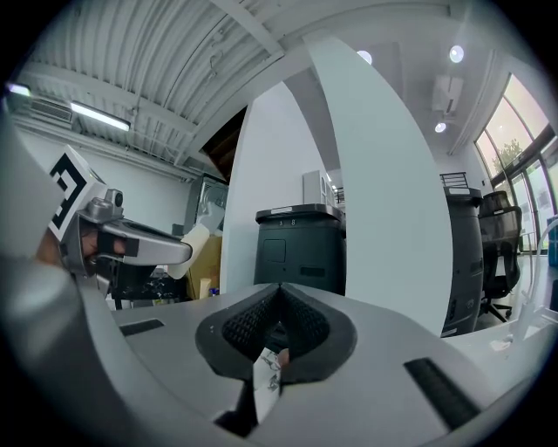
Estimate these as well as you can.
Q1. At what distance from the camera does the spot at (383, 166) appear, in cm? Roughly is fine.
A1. I'd say 23 centimeters.

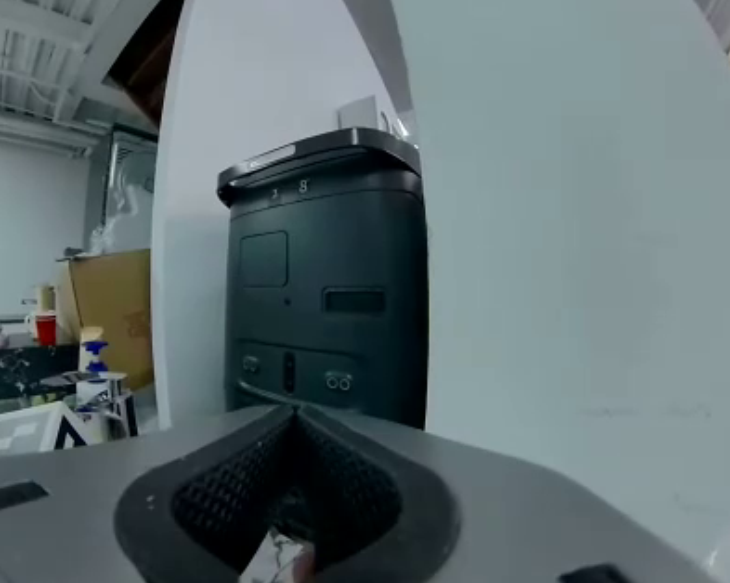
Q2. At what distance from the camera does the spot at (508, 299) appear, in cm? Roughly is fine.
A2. I'd say 14 centimeters.

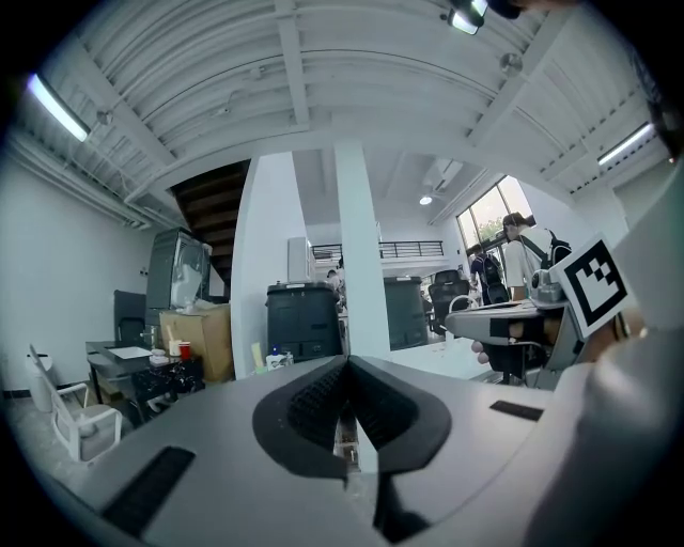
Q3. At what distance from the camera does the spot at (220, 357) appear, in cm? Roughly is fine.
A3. I'd say 90 centimeters.

